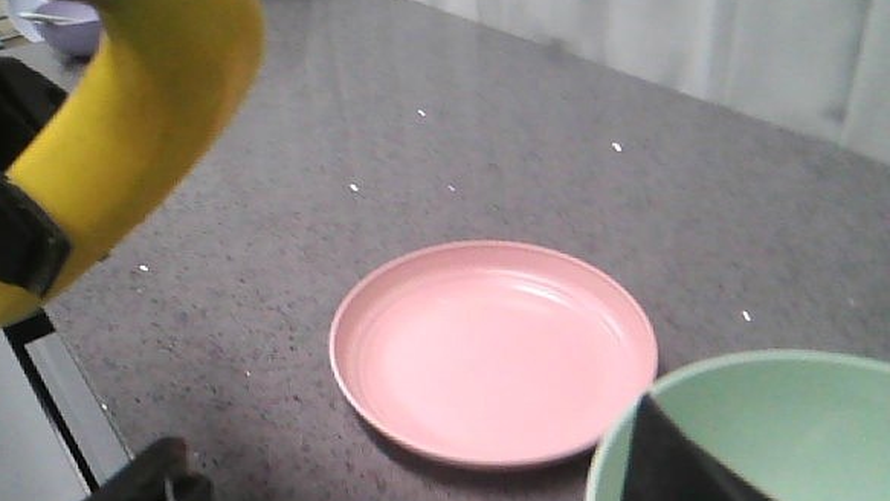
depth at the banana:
7.3 inches.
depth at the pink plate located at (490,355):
18.6 inches.
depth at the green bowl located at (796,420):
13.4 inches.
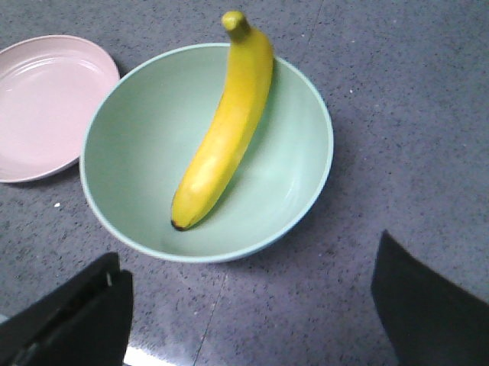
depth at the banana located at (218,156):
12.7 inches.
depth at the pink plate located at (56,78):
17.6 inches.
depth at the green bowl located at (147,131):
14.0 inches.
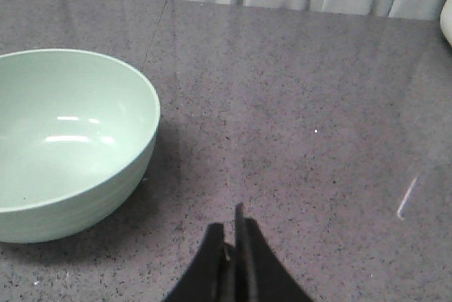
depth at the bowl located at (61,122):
16.2 inches.
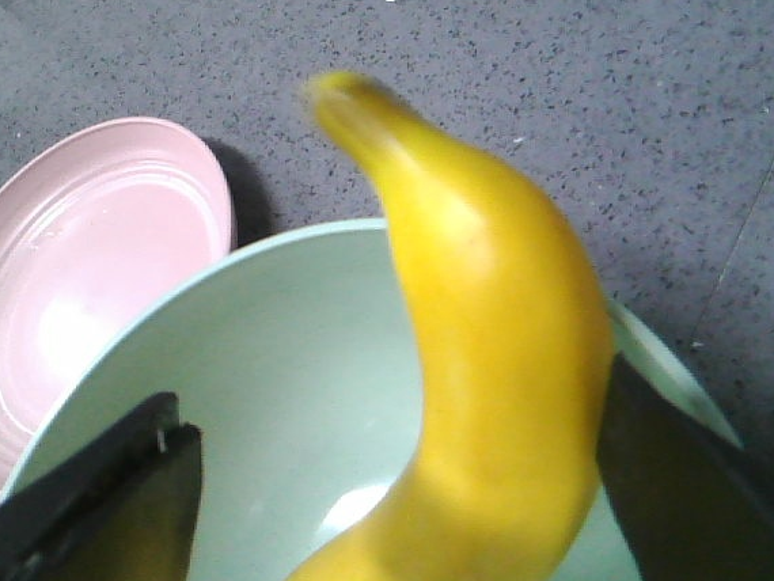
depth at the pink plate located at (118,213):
14.1 inches.
